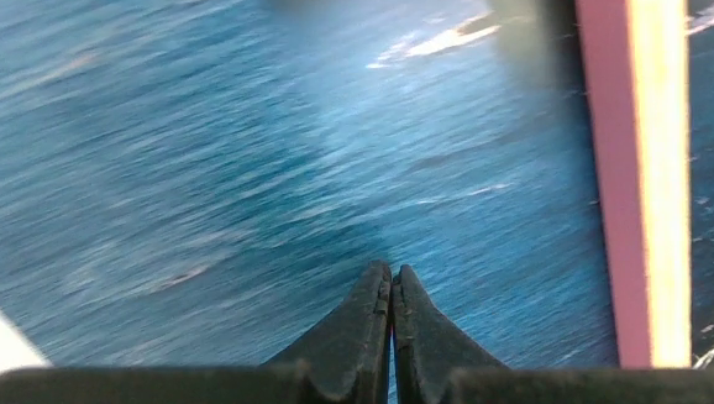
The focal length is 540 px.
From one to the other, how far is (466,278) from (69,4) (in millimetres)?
125

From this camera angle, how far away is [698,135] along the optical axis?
0.16 m

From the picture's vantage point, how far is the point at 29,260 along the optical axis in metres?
0.13

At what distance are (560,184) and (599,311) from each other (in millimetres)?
60

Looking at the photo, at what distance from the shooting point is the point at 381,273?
0.13 meters

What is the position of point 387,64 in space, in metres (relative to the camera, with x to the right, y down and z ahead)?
(0.008, -0.034, 0.131)

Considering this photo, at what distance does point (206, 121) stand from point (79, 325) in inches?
2.57

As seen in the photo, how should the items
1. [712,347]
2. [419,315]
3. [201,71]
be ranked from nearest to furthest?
[419,315] < [201,71] < [712,347]

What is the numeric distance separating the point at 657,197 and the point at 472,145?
0.175 ft

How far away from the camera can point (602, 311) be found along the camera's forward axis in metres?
0.19

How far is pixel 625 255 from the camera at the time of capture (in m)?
0.16

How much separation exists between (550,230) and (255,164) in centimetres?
9.4

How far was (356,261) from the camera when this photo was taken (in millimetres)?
155

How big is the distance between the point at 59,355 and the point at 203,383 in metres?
0.14

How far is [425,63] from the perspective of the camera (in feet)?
0.44

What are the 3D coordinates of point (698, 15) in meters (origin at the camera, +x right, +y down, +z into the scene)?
(0.096, -0.053, 0.143)

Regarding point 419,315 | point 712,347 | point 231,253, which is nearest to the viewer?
point 419,315

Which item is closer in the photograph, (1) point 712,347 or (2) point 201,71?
(2) point 201,71

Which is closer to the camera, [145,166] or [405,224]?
[145,166]

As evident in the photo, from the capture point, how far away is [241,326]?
156 mm

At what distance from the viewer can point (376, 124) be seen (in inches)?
5.41

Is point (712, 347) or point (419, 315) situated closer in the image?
point (419, 315)

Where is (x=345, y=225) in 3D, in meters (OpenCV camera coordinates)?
(-0.003, 0.007, 0.148)
